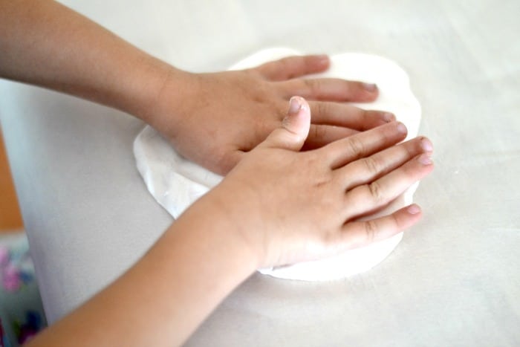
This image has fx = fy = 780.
**Is the breadth of the white play dough seen at (198,180) smaller than 30 cm?
A) Yes
B) No**
A

**Please report the distance between the lens and the white play dough seen at (198,180).
A) 64 cm
B) 41 cm**
B

